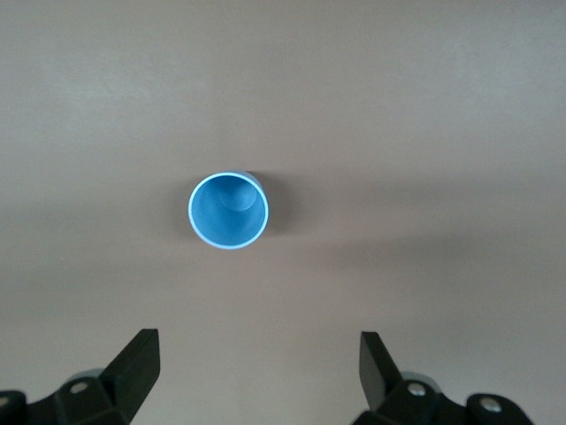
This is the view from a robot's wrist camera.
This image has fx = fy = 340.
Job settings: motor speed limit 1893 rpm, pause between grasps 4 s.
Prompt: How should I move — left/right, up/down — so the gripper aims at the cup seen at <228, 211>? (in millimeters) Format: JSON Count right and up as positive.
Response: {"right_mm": -59, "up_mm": 31}

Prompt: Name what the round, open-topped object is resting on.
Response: It is resting on a plain greyish surface.

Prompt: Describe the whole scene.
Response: A blue cup, seen from above, stands on a plain greyish surface with soft shadows around it. The two black fingers of a gripper reach in from the bottom corners, and the cup is not between their tips.

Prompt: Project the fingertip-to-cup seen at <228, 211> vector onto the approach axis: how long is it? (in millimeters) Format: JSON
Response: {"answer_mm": 282}

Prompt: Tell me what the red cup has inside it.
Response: The cup is blue, not red, and it looks empty.

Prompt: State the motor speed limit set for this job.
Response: The motor speed limit is 1893 rpm.

